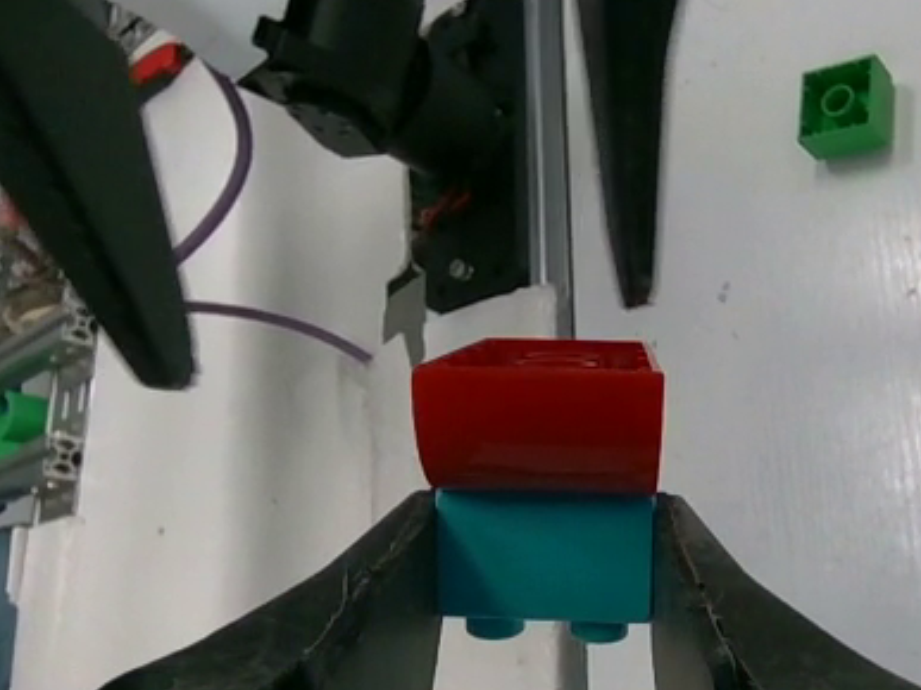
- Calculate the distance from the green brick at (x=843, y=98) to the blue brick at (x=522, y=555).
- 30.8 cm
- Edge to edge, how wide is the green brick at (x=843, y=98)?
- 3.6 cm
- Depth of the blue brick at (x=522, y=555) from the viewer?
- 13.2 cm
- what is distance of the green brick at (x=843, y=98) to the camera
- 37.9 cm
